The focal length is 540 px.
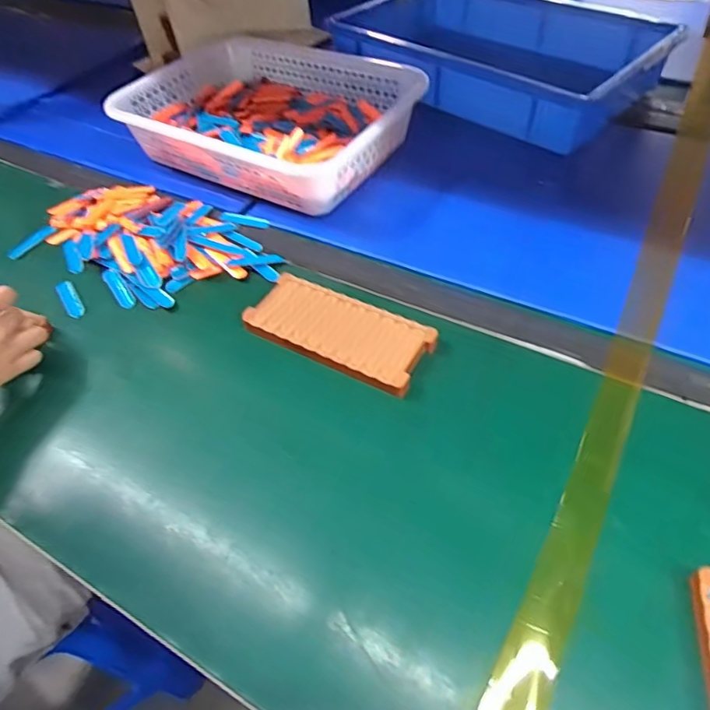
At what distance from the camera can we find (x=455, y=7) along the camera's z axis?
0.897m

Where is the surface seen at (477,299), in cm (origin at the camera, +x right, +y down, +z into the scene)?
(11.8, -5.4, 52.0)

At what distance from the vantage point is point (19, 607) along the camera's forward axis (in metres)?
0.572

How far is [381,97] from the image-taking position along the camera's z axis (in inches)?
28.47

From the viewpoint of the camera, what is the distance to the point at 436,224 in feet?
2.048

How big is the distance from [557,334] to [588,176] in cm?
28.5

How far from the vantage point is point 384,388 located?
1.516 feet

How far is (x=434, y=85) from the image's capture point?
736mm

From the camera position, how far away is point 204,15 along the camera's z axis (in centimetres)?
82.2

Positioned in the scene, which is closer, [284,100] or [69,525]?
[69,525]

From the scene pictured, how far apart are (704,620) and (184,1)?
943 mm

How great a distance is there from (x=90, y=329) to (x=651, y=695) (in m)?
0.532

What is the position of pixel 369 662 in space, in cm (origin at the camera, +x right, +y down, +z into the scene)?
(0.9, 19.1, 33.7)

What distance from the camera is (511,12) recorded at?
2.900ft

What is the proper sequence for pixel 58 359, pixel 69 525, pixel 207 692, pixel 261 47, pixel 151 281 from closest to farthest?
pixel 69 525 → pixel 58 359 → pixel 151 281 → pixel 261 47 → pixel 207 692

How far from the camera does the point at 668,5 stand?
1117 mm

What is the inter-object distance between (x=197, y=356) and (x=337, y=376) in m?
0.140

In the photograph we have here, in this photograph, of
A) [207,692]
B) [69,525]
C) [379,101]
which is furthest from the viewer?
[207,692]

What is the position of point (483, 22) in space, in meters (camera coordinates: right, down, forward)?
(0.210, -0.542, 0.883)

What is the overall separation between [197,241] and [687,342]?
0.486 metres

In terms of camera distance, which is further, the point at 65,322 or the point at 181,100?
the point at 181,100

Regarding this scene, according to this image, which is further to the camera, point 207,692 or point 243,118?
point 207,692

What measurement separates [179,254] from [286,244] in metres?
0.114
